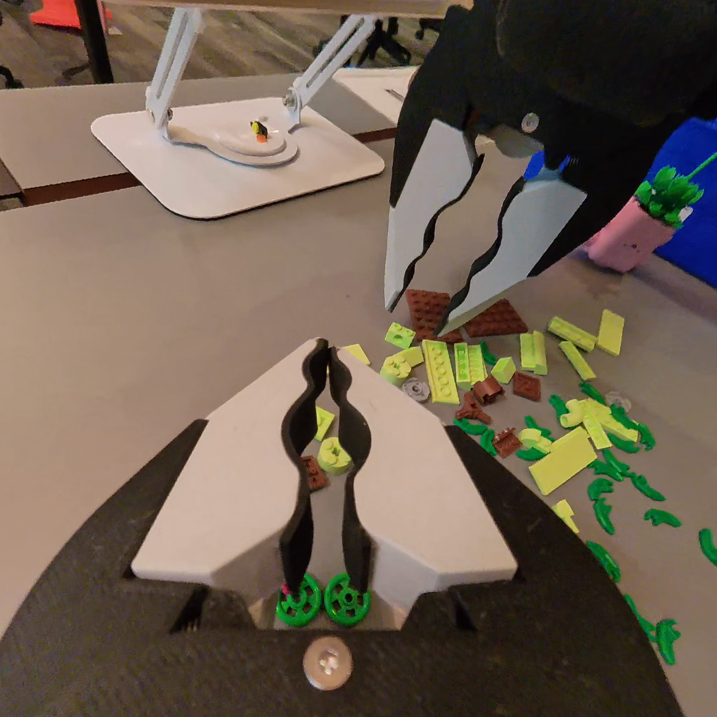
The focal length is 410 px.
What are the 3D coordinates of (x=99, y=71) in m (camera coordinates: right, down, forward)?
(-0.965, -1.050, 1.528)

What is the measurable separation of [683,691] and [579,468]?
0.10 meters

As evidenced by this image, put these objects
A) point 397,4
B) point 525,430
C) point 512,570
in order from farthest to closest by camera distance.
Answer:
point 397,4
point 525,430
point 512,570

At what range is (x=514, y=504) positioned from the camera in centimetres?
7.6

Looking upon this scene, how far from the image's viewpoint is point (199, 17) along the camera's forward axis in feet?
0.79

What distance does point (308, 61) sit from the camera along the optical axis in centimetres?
267.4

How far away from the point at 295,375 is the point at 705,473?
10.65 inches

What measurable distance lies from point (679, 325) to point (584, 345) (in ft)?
0.39

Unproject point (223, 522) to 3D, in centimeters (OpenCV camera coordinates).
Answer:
(-2.4, 2.9, 6.9)

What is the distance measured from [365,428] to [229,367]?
144 mm

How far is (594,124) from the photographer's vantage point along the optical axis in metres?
0.15

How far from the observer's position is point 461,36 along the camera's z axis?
154 millimetres

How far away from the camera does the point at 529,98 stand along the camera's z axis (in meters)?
0.16

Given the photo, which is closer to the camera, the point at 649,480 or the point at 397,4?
the point at 649,480

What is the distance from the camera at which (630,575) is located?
0.20 meters

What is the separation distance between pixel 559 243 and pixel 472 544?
158 millimetres

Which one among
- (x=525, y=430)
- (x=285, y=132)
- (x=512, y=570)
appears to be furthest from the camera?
(x=285, y=132)

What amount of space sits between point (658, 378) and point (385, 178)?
0.28m

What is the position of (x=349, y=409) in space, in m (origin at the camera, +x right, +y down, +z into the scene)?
(-0.003, 0.014, 0.103)

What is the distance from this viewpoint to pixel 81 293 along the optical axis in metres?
0.23

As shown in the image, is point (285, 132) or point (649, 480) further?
point (285, 132)

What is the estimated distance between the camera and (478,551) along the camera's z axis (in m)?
0.07
